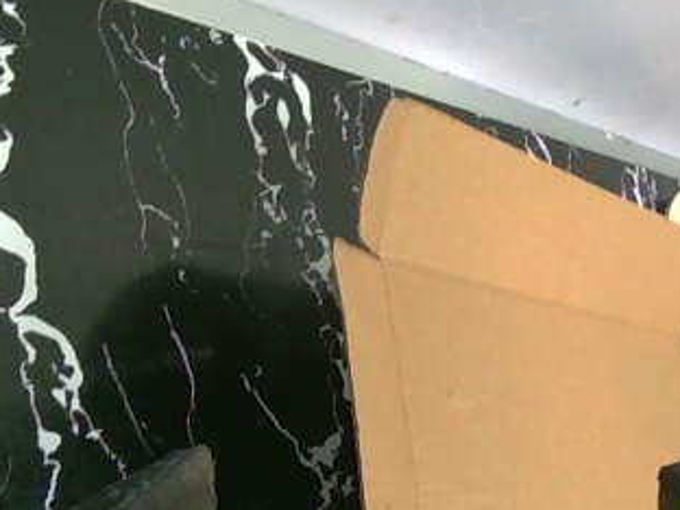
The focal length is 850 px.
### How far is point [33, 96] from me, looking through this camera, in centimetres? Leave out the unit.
32.0

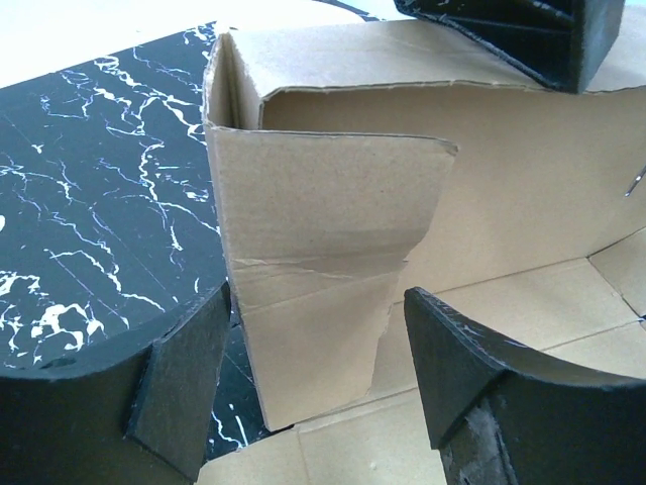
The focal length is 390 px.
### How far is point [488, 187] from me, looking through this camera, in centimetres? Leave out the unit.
19.2

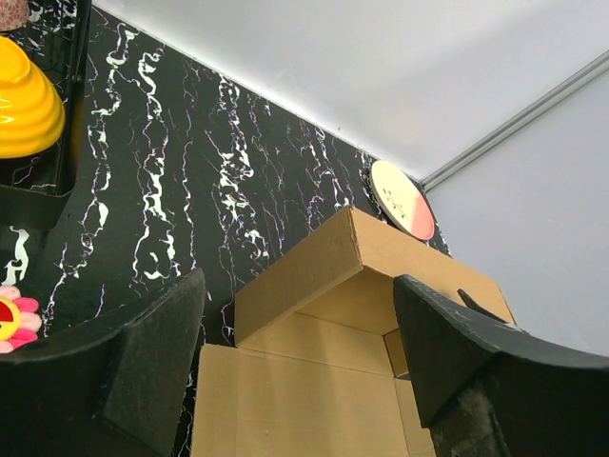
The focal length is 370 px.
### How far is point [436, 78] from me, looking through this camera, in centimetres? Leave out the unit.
75.5

